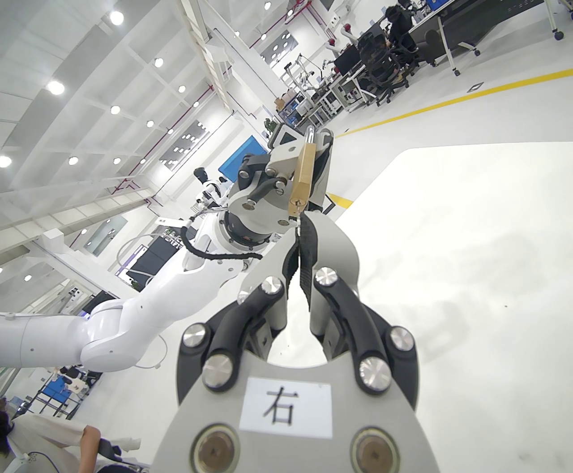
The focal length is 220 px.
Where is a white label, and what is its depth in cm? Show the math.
Position in the image: (275, 406)
Endpoints: (243, 403), (331, 412)
Apparent size = √((331 − 243)² + (412 − 403)²) = 88 px
Physical size ≈ 2.2 cm
Distance = focal length × physical size ÷ apparent size = 220 × 2.2 ÷ 88 = 5.5 cm
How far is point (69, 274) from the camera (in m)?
3.350
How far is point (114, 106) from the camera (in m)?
3.814
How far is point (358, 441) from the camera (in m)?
0.044
